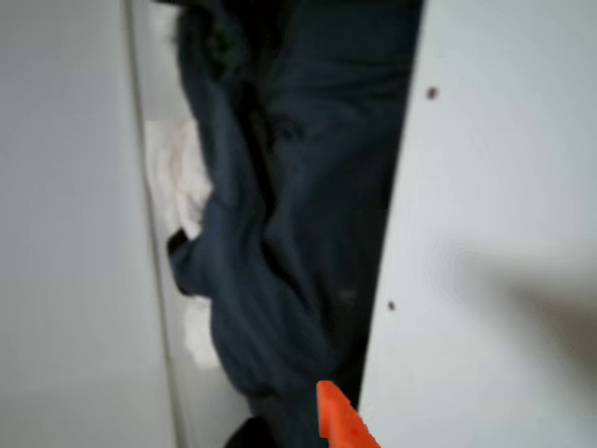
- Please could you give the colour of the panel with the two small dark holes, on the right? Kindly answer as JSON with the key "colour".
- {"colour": "white"}
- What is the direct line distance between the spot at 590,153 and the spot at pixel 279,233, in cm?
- Roughly 31.9 cm in a straight line.
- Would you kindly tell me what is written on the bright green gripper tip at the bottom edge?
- The bright tip is orange-red, with no visible writing.
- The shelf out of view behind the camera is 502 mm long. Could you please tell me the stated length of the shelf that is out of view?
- 502 mm
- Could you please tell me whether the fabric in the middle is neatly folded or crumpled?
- Crumpled
